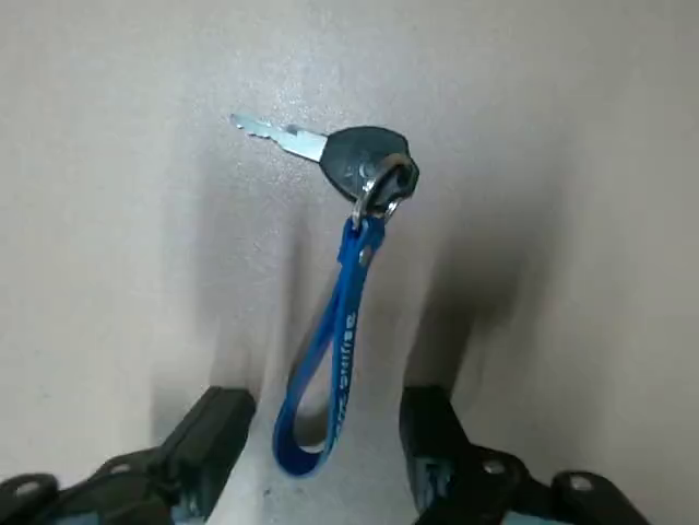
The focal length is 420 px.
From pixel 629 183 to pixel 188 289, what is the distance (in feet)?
0.535

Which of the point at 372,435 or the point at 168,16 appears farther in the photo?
the point at 372,435

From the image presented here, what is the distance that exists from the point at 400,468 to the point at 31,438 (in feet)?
0.465

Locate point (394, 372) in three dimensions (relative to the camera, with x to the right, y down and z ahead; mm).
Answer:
(16, 39, 158)

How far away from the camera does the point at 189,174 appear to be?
147 millimetres

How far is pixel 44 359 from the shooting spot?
155 millimetres

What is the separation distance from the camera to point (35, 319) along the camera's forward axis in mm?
153

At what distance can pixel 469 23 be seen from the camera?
5.57 inches

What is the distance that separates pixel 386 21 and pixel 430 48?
0.058ft

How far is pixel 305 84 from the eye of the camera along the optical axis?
0.470 ft

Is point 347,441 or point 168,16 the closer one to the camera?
point 168,16

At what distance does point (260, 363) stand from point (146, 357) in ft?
0.138

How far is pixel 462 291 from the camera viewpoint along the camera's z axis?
0.154 m

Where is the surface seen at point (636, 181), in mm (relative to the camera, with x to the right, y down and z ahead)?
(101, -31, 150)

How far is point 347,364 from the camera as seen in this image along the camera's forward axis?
0.146 meters

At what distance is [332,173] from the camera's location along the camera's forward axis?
0.143 meters

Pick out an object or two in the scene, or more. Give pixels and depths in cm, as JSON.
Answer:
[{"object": "key", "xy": [370, 161], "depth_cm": 13.9}, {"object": "blue strap", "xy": [346, 316], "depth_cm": 14.2}]

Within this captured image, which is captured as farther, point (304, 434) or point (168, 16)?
point (304, 434)
